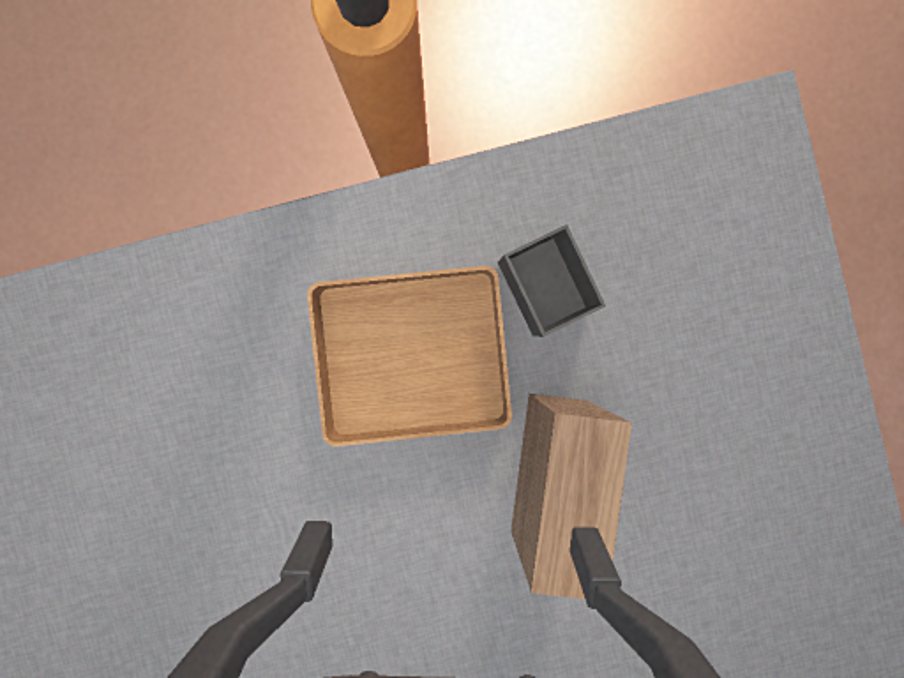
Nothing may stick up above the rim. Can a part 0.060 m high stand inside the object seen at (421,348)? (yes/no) No.
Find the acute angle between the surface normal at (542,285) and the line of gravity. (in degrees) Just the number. 0
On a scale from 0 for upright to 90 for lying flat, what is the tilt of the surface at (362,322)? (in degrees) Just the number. 90
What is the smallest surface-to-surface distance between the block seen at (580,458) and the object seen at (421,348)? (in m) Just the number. 0.018
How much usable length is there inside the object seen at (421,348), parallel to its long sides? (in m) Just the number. 0.153
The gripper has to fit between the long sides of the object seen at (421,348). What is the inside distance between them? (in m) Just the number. 0.131
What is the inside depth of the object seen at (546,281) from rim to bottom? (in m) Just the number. 0.041
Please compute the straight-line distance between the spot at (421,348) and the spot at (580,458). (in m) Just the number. 0.165
